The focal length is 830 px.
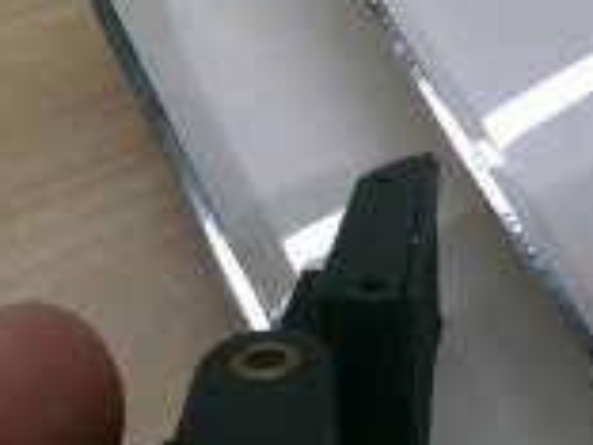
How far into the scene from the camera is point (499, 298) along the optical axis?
4.74 inches

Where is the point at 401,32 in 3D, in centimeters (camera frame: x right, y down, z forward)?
(1.7, -3.1, 13.4)

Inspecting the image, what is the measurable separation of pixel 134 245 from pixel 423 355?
2.28 inches

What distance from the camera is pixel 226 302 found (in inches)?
4.87

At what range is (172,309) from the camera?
0.406ft

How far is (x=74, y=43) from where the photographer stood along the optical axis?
140mm

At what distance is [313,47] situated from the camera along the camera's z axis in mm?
138

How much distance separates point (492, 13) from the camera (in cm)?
13.6

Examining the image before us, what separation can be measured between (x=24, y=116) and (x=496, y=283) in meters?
0.07

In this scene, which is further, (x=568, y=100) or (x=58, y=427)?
(x=568, y=100)

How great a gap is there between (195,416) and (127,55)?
71 millimetres

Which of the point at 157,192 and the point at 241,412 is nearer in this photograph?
the point at 241,412

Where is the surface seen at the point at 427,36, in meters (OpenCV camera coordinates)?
(0.022, -0.031, 0.136)

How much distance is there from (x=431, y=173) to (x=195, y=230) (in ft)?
0.15

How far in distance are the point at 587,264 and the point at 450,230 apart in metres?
0.02

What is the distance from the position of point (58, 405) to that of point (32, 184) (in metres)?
0.07

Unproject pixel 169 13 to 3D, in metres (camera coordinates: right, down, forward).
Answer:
(-0.020, -0.034, 0.140)

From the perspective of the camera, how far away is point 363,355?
0.241 feet

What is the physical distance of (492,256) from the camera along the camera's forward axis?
0.12 metres

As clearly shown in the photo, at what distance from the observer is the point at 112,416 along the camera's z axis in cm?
7.7
